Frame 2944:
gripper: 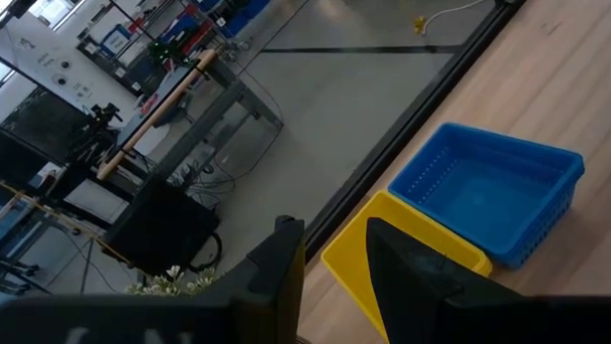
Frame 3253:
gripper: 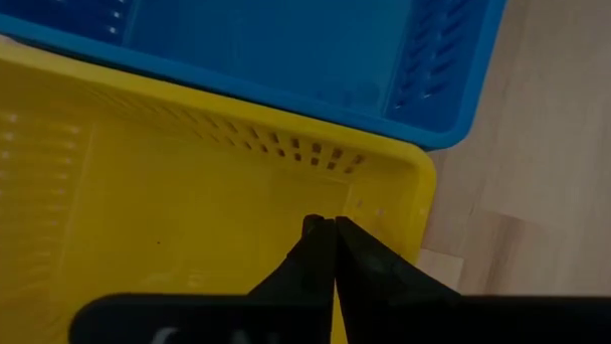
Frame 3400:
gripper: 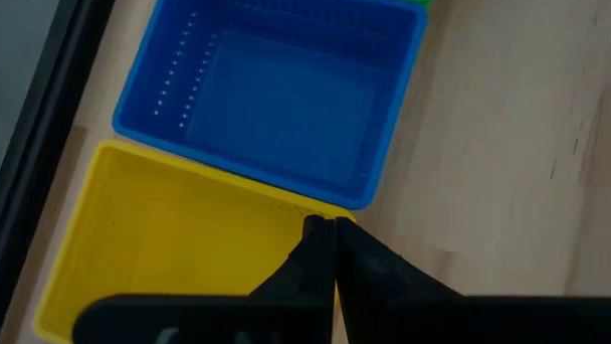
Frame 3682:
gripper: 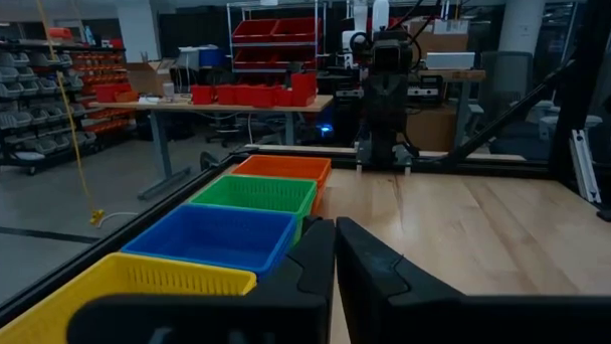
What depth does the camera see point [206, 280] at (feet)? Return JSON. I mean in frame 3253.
{"result_ft": 0.5}
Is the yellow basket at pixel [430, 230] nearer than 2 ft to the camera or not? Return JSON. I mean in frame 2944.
{"result": true}
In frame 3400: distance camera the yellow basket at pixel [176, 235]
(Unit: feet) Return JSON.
{"result_ft": 0.8}
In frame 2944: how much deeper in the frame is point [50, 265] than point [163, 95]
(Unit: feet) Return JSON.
{"result_ft": 3.8}
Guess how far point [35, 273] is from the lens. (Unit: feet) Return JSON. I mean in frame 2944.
{"result_ft": 12.3}
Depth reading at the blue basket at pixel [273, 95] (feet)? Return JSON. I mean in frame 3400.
{"result_ft": 0.8}
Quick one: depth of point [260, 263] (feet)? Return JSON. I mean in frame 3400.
{"result_ft": 0.7}
